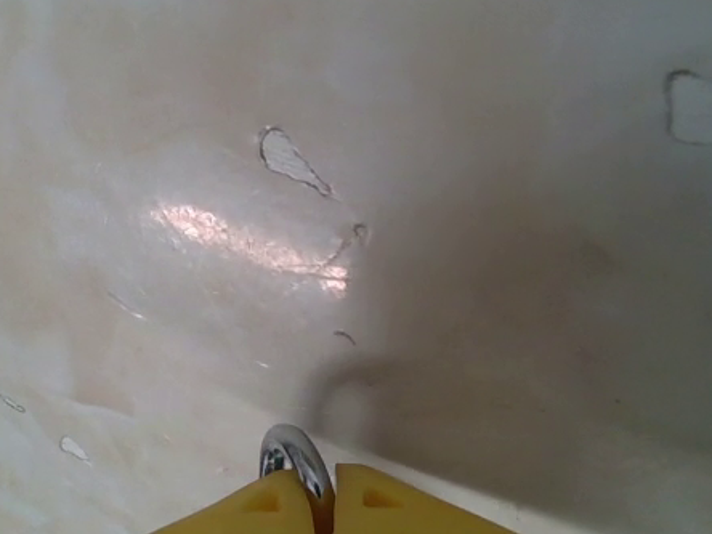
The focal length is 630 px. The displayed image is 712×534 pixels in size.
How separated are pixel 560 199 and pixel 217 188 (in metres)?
0.048

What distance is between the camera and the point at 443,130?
8.0cm

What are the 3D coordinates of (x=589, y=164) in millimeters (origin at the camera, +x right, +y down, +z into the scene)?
(28, -12, 77)

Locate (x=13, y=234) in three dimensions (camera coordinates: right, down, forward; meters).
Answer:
(-0.061, -0.006, 0.109)

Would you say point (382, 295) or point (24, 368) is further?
point (24, 368)

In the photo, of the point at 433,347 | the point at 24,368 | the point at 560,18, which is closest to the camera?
the point at 560,18

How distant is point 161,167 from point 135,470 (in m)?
0.063

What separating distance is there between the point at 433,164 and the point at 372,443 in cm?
4.6

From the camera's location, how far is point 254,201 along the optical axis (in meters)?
0.092

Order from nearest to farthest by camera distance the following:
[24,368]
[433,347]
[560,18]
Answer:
1. [560,18]
2. [433,347]
3. [24,368]

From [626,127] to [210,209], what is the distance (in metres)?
0.057

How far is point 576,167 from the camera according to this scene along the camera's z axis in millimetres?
78

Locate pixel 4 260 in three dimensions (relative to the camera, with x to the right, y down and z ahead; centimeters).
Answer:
(-6.5, -0.1, 11.2)

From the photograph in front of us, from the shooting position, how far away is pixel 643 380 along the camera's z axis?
0.085 meters

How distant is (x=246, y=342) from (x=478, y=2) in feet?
0.198

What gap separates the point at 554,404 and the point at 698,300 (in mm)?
23

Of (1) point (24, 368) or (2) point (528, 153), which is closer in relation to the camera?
(2) point (528, 153)

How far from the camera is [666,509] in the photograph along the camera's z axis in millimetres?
91

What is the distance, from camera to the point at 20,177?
0.340 ft

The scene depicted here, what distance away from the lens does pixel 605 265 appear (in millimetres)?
81

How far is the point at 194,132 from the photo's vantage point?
0.298 feet

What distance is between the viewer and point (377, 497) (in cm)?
8.2

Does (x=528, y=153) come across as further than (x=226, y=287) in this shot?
No
